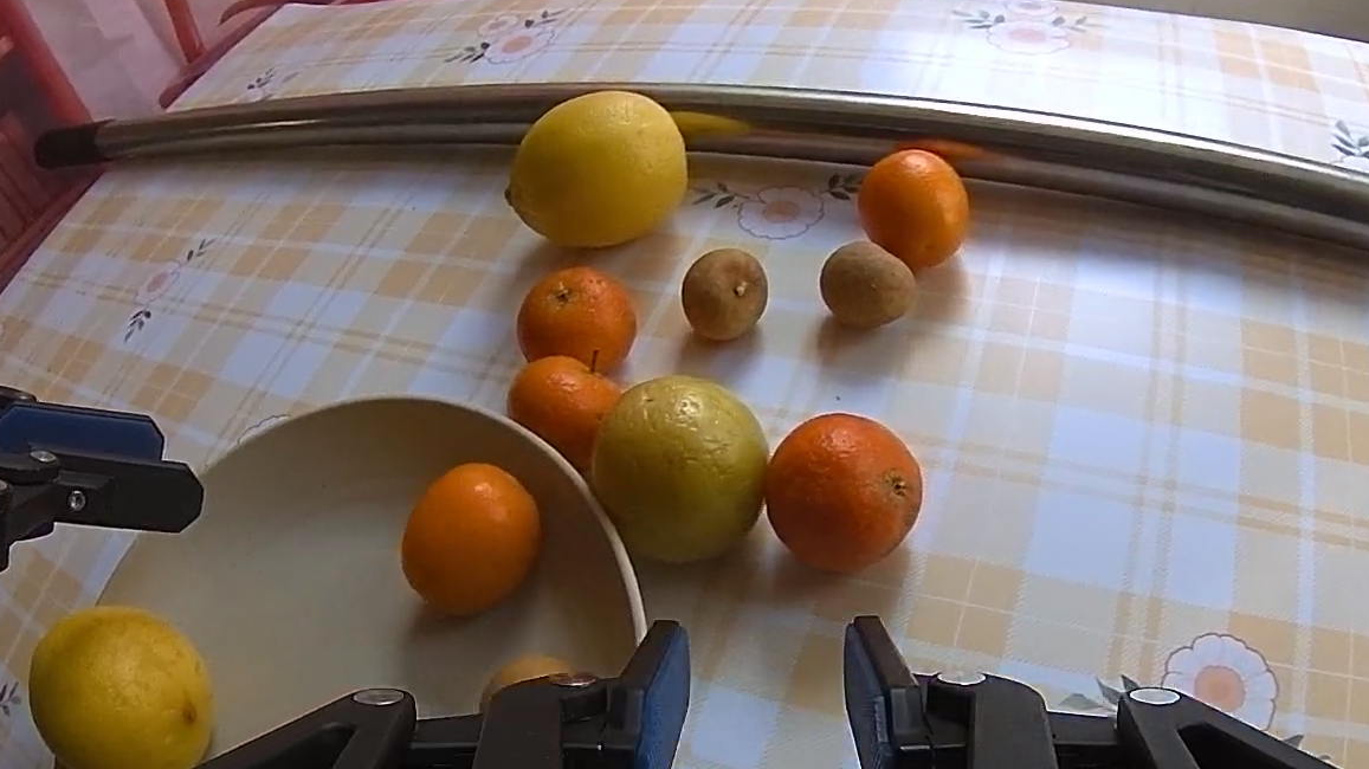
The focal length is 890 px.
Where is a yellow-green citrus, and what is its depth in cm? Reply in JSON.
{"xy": [682, 470], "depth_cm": 21.1}
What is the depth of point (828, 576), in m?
0.229
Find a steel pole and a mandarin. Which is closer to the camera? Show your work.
Steel pole: pixel (1161, 162), depth ≈ 27.1 cm
Mandarin: pixel (471, 537), depth ≈ 21.6 cm
Compare the depths: 21.6 < 27.1
Closer to the camera: mandarin
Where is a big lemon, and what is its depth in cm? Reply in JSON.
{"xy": [599, 168], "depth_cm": 28.5}
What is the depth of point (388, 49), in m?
0.479
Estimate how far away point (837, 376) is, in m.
0.268
